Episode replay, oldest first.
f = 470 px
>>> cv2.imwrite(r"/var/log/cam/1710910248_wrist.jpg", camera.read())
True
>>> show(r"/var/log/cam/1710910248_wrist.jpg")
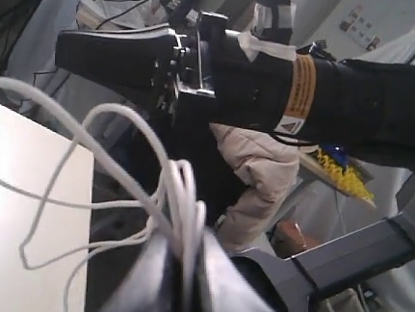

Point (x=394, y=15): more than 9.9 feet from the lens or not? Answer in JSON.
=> {"answer": true}
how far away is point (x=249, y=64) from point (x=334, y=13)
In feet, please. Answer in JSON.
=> {"answer_ft": 16.5}
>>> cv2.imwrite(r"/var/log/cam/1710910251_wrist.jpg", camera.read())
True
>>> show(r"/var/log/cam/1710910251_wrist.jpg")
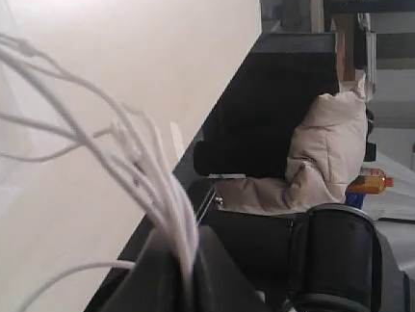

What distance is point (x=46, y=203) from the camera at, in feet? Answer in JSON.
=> {"answer_ft": 0.9}
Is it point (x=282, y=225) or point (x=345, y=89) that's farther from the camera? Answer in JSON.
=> {"answer": "point (x=345, y=89)"}
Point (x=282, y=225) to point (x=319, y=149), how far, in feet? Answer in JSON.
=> {"answer_ft": 2.8}
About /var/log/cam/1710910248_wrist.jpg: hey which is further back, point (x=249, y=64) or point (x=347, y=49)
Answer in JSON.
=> {"answer": "point (x=347, y=49)"}
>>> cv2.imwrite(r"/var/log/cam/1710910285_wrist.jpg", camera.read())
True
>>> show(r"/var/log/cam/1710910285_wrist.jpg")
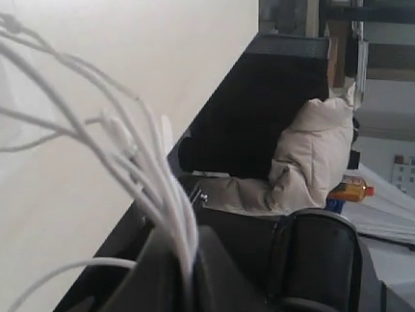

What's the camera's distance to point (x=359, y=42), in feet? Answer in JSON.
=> {"answer_ft": 5.9}
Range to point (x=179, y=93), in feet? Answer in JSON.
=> {"answer_ft": 1.6}
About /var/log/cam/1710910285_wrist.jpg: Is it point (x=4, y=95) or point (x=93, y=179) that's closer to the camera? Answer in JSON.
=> {"answer": "point (x=4, y=95)"}
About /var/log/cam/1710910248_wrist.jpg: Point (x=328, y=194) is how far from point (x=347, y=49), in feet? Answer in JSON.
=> {"answer_ft": 11.2}
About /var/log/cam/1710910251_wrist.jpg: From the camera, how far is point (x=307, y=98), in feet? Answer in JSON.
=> {"answer_ft": 4.3}
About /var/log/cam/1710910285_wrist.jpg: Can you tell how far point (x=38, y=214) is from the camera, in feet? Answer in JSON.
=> {"answer_ft": 0.9}
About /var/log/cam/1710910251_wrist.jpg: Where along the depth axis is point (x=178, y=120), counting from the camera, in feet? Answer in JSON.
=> {"answer_ft": 1.5}
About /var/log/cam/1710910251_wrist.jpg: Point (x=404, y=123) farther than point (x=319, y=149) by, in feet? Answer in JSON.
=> {"answer_ft": 12.0}
